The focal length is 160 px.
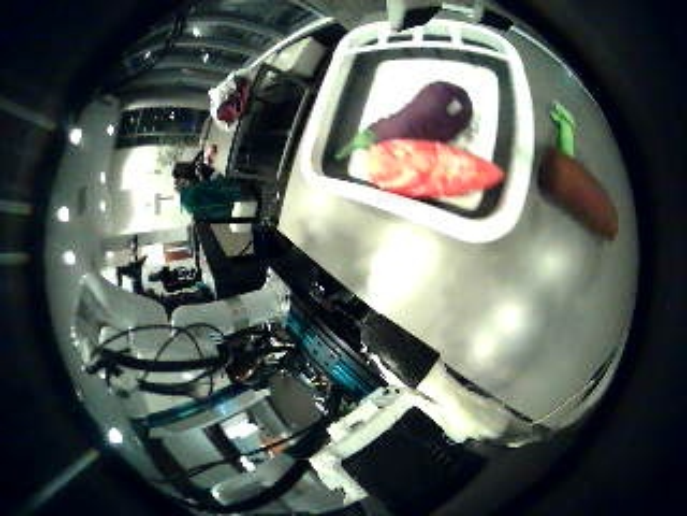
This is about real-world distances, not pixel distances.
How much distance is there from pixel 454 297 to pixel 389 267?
0.450 ft

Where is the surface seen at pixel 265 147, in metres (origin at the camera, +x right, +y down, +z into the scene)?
(-0.974, -1.382, 1.727)

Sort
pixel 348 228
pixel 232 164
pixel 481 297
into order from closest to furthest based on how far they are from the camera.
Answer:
1. pixel 481 297
2. pixel 348 228
3. pixel 232 164

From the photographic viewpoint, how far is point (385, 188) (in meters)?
0.182

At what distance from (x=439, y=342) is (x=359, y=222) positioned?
1.004 ft

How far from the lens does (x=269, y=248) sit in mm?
1302

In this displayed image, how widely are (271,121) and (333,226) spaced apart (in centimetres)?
222.1

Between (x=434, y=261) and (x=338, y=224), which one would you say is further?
(x=338, y=224)

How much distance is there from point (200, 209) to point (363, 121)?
6.166 ft

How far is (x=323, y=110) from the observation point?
0.225 m

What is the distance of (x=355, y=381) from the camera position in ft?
1.148

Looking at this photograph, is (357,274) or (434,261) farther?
(357,274)

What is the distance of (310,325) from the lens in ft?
1.379

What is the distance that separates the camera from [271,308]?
0.448m

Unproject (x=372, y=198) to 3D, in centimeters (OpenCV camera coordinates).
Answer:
(3.9, -6.9, 19.4)

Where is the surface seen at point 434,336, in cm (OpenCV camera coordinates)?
(18.9, 16.5, 27.6)

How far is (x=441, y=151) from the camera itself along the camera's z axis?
134 mm

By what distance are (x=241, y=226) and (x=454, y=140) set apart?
2.168 m

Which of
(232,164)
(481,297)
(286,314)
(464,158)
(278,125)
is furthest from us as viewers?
(278,125)

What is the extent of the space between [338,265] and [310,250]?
0.107 m

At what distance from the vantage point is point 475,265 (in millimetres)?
222

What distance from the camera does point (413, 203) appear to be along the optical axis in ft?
0.540

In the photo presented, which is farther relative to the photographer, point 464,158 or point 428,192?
point 428,192
